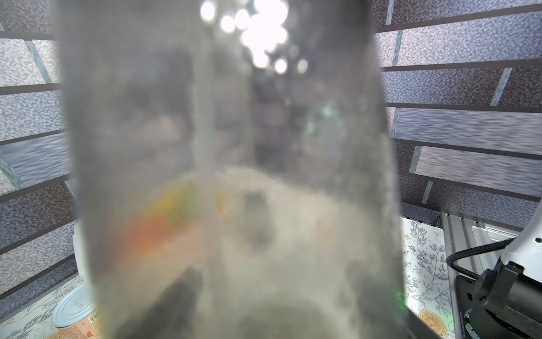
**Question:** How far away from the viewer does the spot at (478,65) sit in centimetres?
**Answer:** 41.0 centimeters

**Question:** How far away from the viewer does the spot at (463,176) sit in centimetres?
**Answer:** 49.6 centimeters

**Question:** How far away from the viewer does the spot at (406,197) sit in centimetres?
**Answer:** 59.5 centimeters

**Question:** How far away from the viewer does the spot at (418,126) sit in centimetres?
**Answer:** 50.9 centimeters

